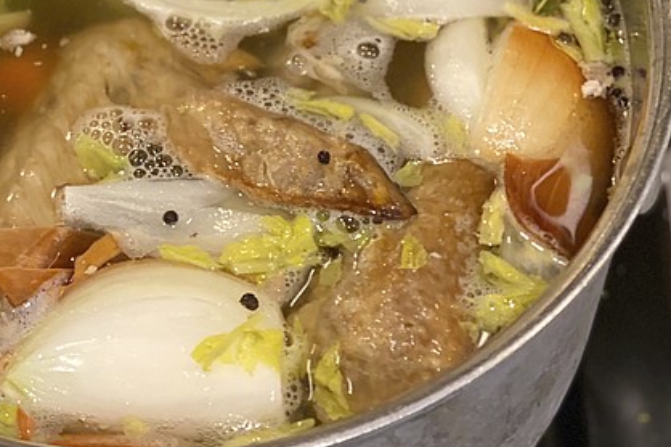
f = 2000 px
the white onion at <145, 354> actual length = 70 mm.
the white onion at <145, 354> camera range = 521 mm.
